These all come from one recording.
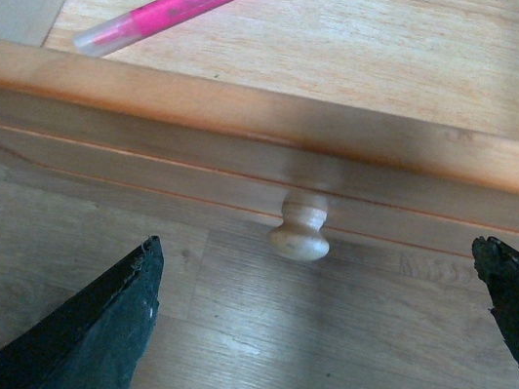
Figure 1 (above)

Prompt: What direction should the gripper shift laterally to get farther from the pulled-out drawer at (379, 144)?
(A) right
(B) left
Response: (B) left

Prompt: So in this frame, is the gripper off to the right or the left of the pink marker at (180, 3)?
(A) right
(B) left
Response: (A) right

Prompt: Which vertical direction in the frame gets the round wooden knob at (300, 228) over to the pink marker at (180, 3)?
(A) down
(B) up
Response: (B) up

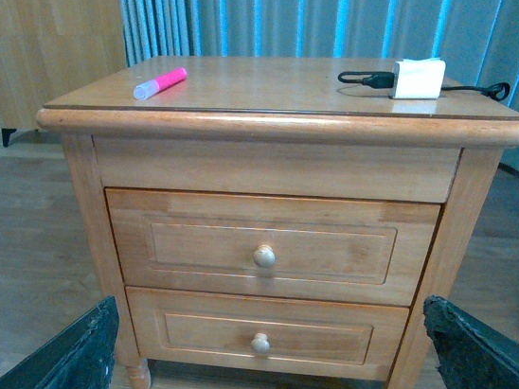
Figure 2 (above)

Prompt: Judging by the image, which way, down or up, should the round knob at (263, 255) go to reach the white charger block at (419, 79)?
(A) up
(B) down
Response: (A) up

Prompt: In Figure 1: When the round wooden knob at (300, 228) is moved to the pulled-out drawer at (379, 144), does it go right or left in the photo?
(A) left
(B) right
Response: (B) right

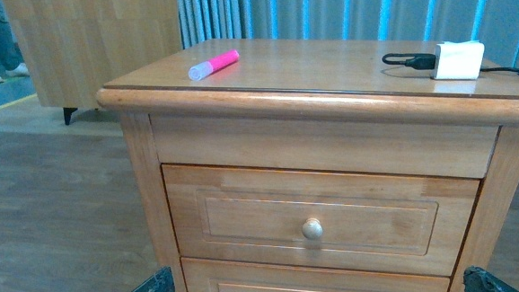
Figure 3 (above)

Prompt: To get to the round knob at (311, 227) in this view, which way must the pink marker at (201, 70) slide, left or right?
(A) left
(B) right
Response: (B) right

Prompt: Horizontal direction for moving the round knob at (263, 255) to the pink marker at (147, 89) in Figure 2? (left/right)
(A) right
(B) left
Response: (B) left

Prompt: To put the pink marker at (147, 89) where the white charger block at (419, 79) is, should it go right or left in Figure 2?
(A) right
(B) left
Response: (A) right

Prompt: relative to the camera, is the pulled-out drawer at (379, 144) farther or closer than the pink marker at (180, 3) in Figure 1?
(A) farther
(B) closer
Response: (B) closer

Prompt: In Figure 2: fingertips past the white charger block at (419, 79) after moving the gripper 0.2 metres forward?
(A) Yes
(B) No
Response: (B) No

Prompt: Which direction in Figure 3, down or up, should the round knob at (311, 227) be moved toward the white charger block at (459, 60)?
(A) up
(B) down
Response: (A) up

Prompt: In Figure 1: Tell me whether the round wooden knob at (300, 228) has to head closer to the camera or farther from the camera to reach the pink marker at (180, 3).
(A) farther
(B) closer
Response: (A) farther

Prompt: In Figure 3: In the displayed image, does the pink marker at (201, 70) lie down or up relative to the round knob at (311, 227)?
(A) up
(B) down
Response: (A) up

